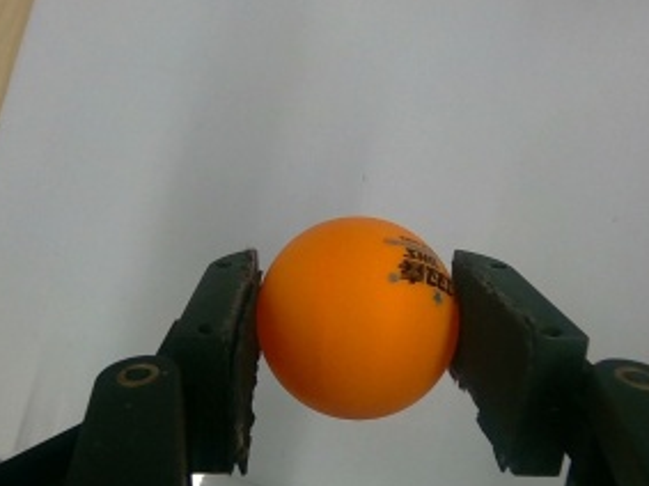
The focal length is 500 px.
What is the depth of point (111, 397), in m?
0.062
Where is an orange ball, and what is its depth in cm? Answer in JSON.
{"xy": [356, 306], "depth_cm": 7.6}
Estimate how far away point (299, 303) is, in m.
0.080
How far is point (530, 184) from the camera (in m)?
0.257
